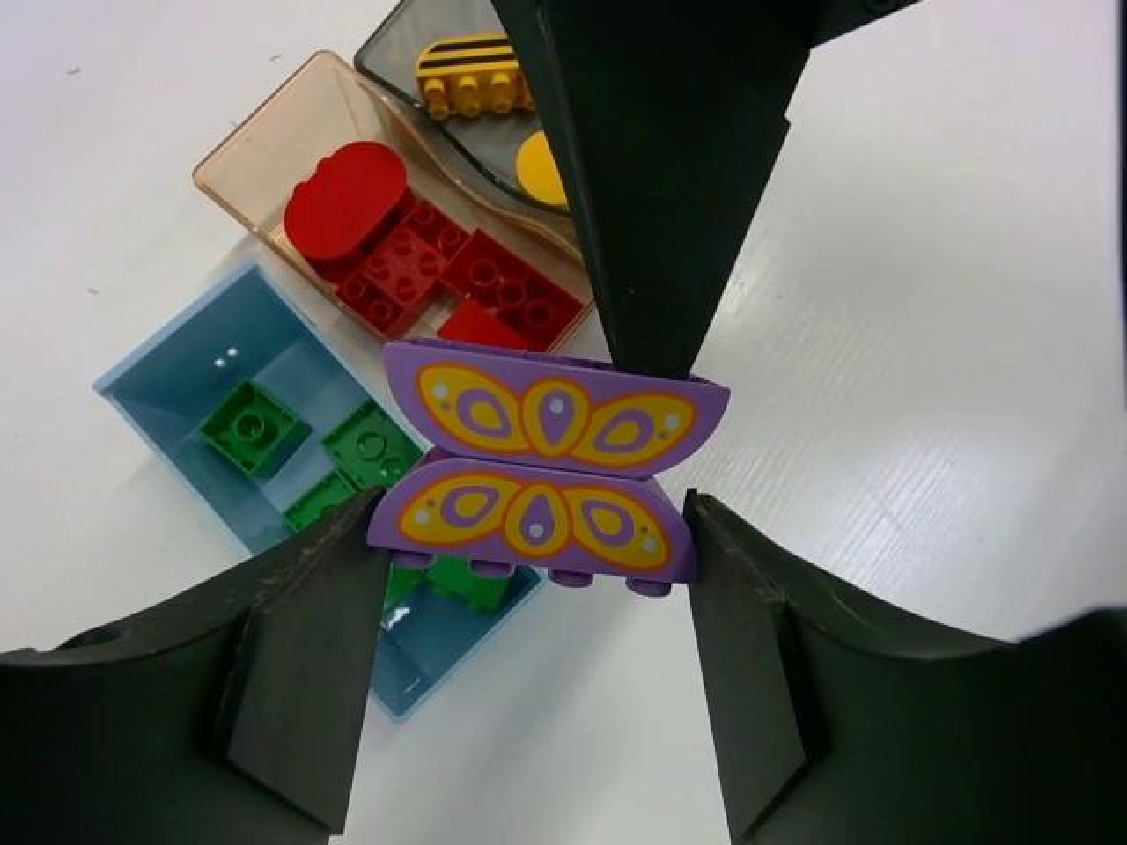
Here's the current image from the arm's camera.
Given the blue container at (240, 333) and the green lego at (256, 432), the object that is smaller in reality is the green lego.
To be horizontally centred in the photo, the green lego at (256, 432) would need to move right.
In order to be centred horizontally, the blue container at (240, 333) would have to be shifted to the right.
